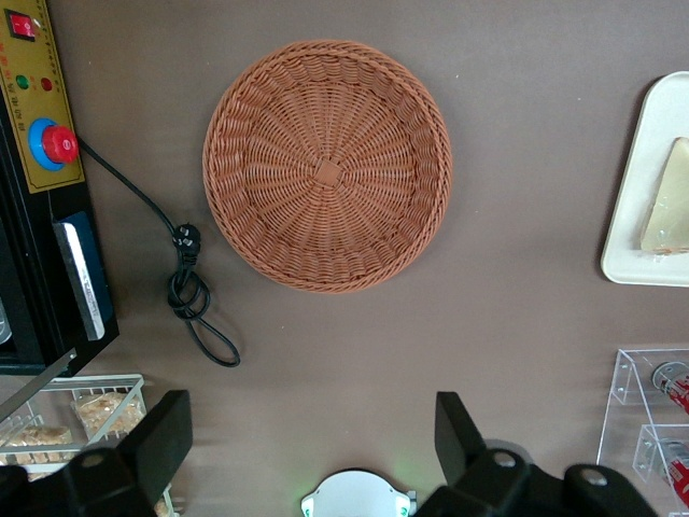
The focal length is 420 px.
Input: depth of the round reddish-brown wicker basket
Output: It's 0.521 m away.
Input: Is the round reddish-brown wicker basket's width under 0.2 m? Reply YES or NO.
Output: NO
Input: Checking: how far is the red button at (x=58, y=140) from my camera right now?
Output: I'd estimate 0.468 m.
